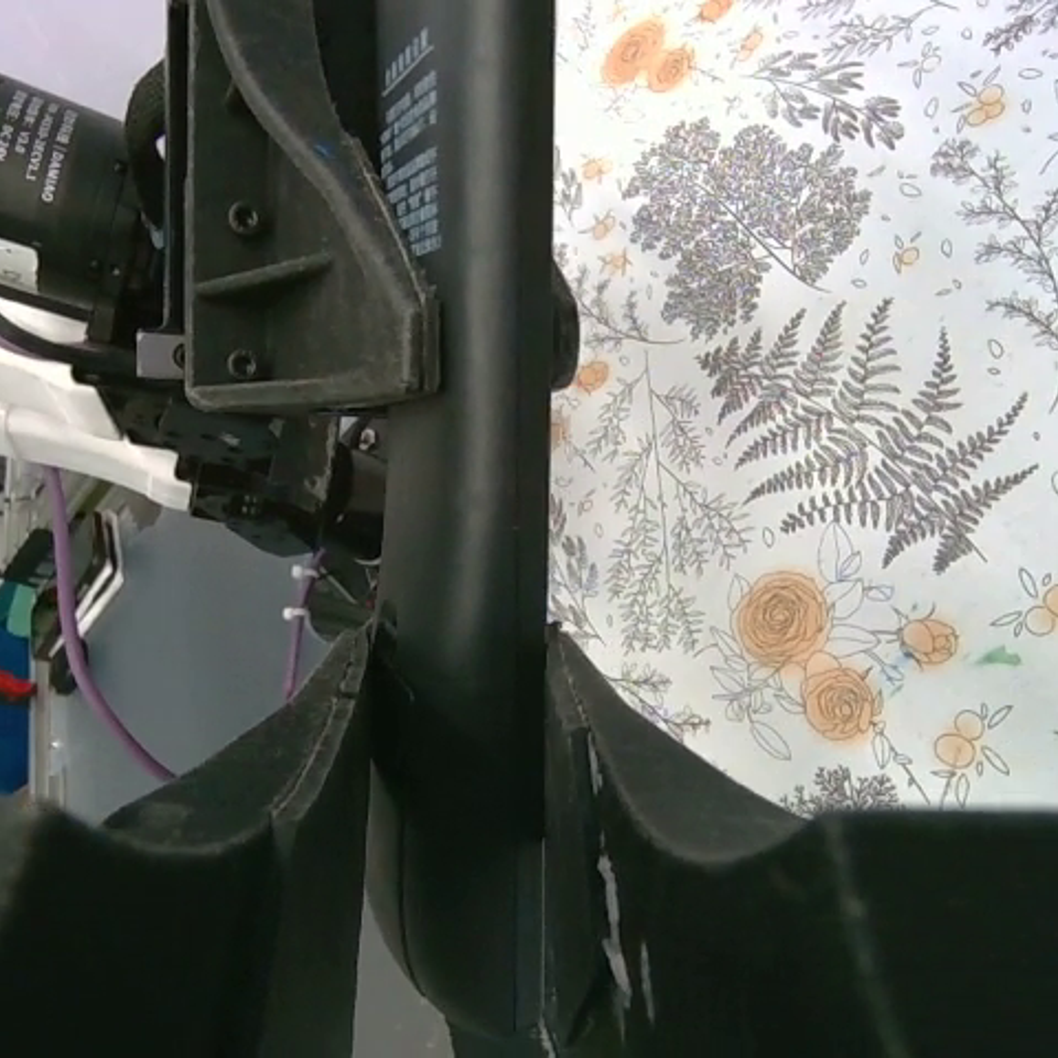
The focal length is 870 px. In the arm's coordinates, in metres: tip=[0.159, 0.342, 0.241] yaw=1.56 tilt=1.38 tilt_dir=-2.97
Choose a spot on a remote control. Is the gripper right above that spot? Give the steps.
Remote control: at (468, 289)
Where the gripper would land: (911, 795)
Gap right in the image: about 0.036 m, after correcting for the viewing angle (in raw pixels, the point is left of the landing spot)
Gap up in the image: about 0.033 m
Image right, in the arm's axes = (cos(yaw), sin(yaw)) = (cos(1.56), sin(1.56)) = (0.011, 1.000)
Image up, in the arm's axes = (-sin(yaw), cos(yaw)) = (-1.000, 0.011)
Move = gap right * image right + gap up * image up = 0.036 * (0.011, 1.000) + 0.033 * (-1.000, 0.011) = (-0.033, 0.036) m
Target = tip + move = (0.159, 0.342) + (-0.033, 0.036) = (0.126, 0.378) m
Distance to move = sqrt((-0.033)^2 + 0.036^2) = 0.049 m
Lined up (within 0.02 m)? 0.049 >= 0.02, so no
